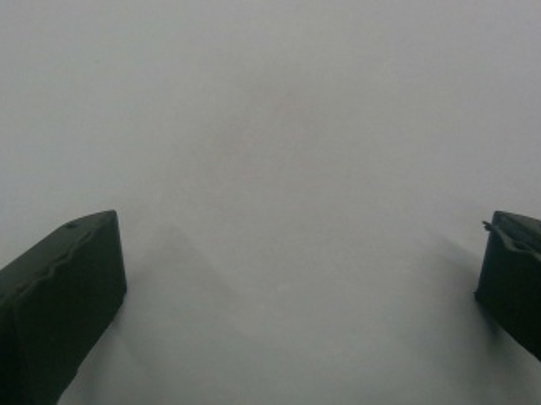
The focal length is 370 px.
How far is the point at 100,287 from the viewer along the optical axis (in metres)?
0.07

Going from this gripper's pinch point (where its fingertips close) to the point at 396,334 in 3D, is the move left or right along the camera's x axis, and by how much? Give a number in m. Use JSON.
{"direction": "right", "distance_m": 0.024}

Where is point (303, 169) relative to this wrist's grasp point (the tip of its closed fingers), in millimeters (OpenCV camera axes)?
(2, -17, 2)

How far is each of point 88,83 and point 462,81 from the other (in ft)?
0.44

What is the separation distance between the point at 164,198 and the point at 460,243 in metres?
0.09

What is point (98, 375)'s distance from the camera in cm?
8.9

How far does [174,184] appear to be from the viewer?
0.368ft

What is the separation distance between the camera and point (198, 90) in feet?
0.42

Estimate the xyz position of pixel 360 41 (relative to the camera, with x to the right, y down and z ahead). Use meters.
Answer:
(0.035, -0.062, 0.141)

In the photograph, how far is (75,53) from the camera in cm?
13.7

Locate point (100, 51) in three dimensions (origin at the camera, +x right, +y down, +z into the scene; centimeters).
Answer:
(-6.4, -5.7, 13.8)

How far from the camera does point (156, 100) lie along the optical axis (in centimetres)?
12.7

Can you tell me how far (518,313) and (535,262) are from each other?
1.2 centimetres

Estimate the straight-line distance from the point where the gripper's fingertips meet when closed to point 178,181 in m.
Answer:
0.04

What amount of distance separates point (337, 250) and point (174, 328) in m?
0.05

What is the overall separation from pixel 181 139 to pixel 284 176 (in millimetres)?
36

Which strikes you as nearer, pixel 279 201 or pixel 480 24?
pixel 279 201

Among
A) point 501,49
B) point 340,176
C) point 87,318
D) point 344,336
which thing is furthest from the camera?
point 501,49

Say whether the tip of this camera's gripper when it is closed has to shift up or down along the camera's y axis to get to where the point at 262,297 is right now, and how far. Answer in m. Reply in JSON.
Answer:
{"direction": "down", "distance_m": 0.019}

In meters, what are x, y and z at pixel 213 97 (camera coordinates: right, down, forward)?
(-0.020, -0.037, 0.128)

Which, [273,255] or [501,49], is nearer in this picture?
[273,255]

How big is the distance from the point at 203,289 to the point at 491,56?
13.3cm

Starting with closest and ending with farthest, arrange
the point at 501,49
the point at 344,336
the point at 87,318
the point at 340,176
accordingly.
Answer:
the point at 87,318 → the point at 344,336 → the point at 340,176 → the point at 501,49

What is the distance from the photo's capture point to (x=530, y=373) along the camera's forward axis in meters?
0.09

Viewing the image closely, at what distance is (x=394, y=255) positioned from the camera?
103 mm

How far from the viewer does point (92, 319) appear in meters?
0.07
